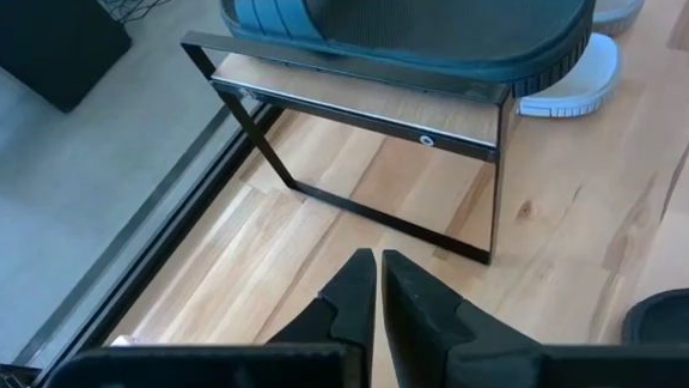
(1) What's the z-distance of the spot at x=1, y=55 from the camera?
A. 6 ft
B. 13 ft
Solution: A
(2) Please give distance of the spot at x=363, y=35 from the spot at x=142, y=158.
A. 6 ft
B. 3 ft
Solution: A
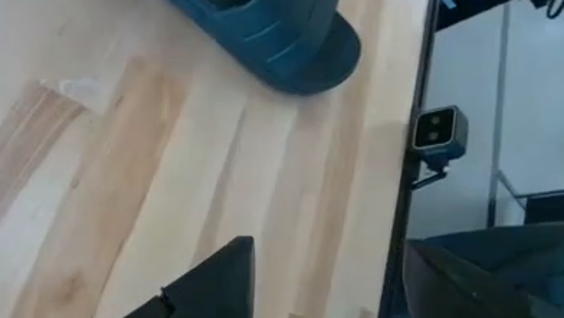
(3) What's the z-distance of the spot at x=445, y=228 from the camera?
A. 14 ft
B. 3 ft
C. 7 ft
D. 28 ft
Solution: C
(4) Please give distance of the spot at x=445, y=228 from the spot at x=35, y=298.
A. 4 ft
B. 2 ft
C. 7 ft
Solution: C
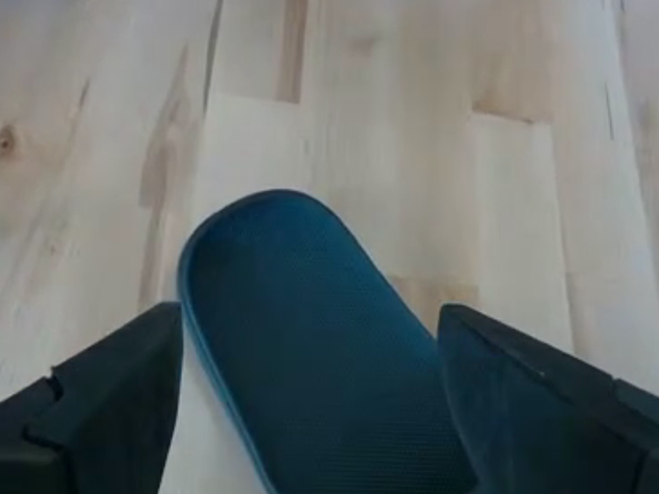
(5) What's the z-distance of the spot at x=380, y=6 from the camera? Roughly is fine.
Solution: 1 ft.
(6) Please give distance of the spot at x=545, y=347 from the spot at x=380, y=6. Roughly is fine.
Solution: 1 ft.
